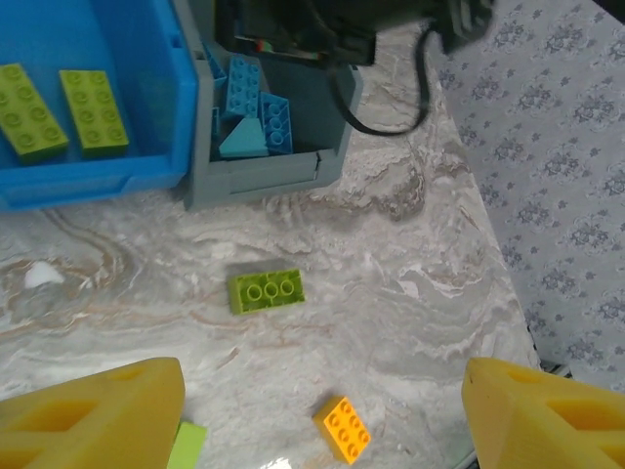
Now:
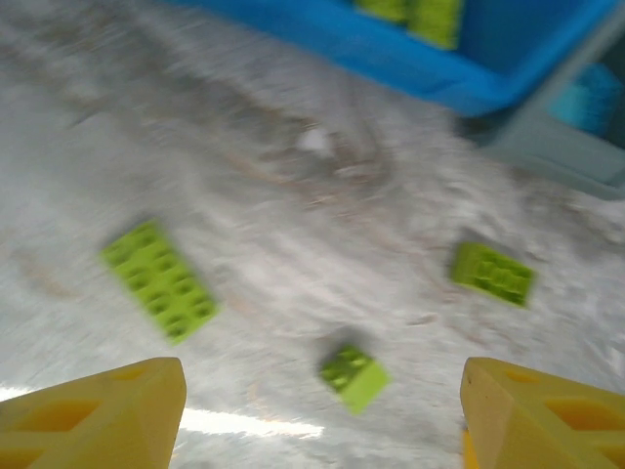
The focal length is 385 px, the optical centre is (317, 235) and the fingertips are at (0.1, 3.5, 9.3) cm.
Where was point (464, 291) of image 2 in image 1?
[251, 315]
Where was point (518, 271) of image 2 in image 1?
[287, 275]
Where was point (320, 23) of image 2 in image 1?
out of view
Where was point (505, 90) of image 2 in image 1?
[175, 163]
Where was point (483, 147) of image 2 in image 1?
[191, 205]
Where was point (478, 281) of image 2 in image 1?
[256, 303]
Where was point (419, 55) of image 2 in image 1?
[79, 175]
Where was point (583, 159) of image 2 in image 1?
[279, 174]
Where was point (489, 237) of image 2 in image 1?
[254, 261]
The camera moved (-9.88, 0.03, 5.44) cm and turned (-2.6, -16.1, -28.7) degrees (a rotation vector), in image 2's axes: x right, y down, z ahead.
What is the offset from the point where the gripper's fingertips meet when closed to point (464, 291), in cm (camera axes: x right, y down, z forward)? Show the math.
Same point in image 1: (251, 315)
Lens distortion: small
Without the rotation = (251, 315) rotated by (2.6, 16.1, 28.7) degrees = (330, 282)
Parallax in x = 330 - 464 = -134 px
Pixels from centre = 330 - 317 = 13 px
Depth = (focal length * move right - pixels from centre * move ahead) / parallax = (385 * (-9.88) - 13 * 5.44) / (-134) = (-3803.8 - 70.72) / (-134) = -3874.52 / (-134) = 28.9 cm
Right of the camera = (x - centre x) * depth / focal length = (464 - 317) * 28.9 / 385 = 11.0 cm
Down from the camera = (y - centre y) * depth / focal length = (291 - 235) * 28.9 / 385 = 4.2 cm
From the fingertips = (right, down, depth) - fingertips = (11.0, 4.2, 28.9) - (0.1, 3.5, 9.3) = (10.9, 0.7, 19.6) cm
Would the fingertips close on that exact spot? no
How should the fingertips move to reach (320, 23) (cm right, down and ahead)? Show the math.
Same point in image 1: out of view, so can't triangulate
Depth by eye ~ 18.8 cm
Right of the camera = (x - centre x) * depth / focal length = (320 - 317) * 18.8 / 385 = 0.1 cm
Down from the camera = (y - centre y) * depth / focal length = (23 - 235) * 18.8 / 385 = -10.4 cm
From the fingertips = (right, down, depth) - fingertips = (0.1, -10.4, 18.8) - (0.1, 3.5, 9.3) = (0.0, -13.9, 9.5) cm
Would the fingertips close on that exact spot? no
